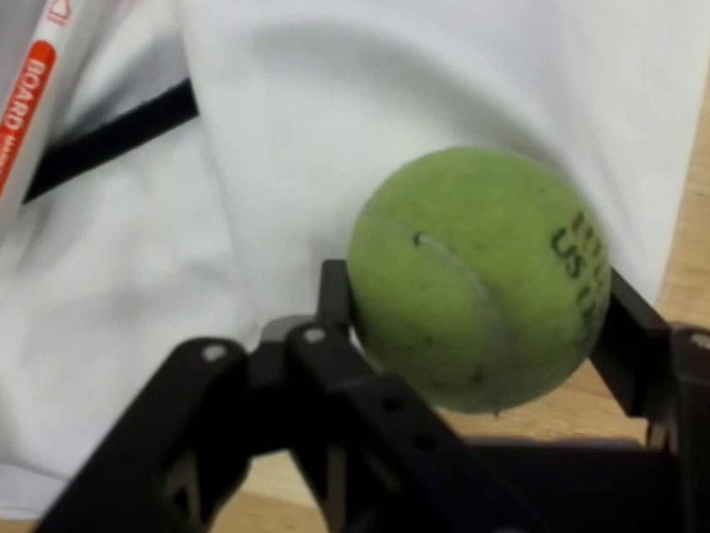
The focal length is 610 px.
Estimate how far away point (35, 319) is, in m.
0.219
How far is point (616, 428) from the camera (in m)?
0.241
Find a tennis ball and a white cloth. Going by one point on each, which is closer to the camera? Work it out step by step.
Tennis ball: pixel (478, 276), depth ≈ 11.9 cm
White cloth: pixel (310, 176), depth ≈ 19.1 cm
Depths: 11.9 < 19.1
Closer: tennis ball
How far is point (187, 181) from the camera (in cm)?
21.0
